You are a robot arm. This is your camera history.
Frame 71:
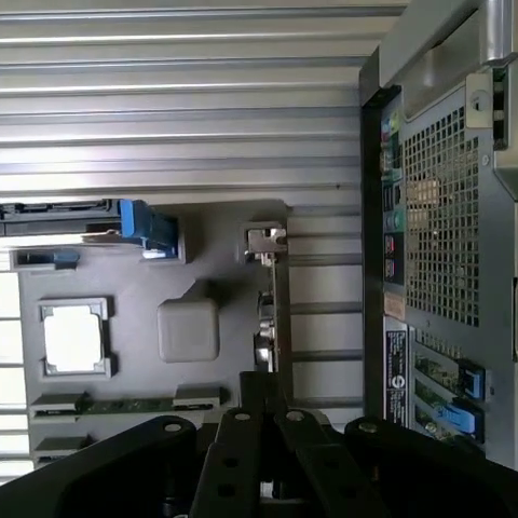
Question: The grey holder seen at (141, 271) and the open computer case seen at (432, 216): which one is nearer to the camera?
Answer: open computer case

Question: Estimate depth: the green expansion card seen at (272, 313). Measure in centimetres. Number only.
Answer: 26.6

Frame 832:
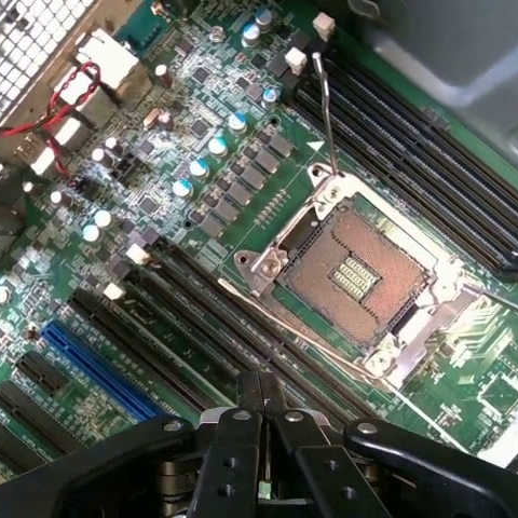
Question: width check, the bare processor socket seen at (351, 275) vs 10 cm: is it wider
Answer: Nope

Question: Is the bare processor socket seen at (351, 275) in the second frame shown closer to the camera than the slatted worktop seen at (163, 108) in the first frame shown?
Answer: Yep

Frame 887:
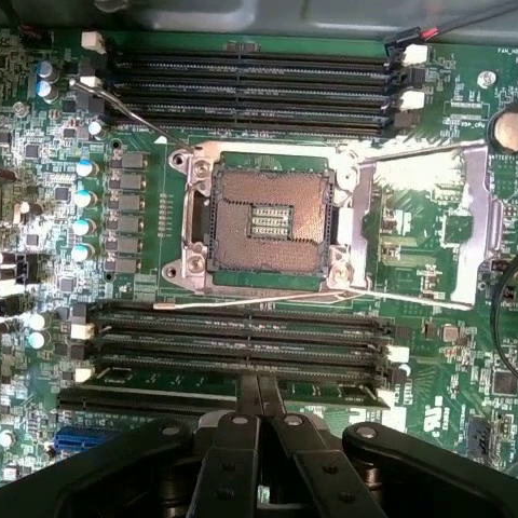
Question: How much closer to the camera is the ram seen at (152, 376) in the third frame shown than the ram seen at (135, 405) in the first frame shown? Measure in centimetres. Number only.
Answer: 12.6

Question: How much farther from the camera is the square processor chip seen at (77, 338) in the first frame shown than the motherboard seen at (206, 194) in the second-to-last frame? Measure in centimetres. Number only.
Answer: 11.4

